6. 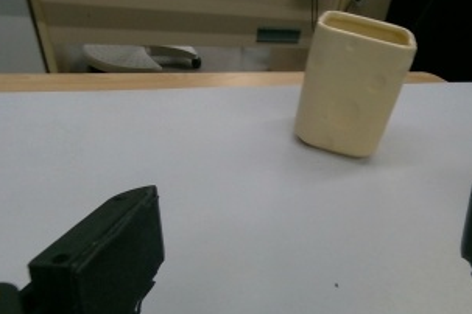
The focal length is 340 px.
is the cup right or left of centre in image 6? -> right
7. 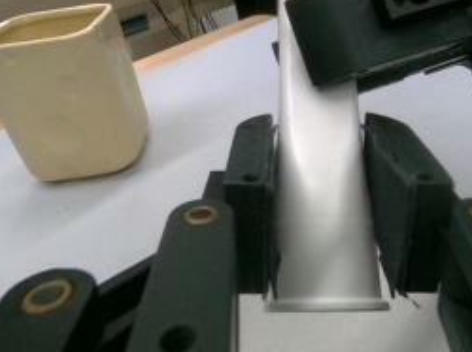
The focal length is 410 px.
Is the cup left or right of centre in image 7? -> left
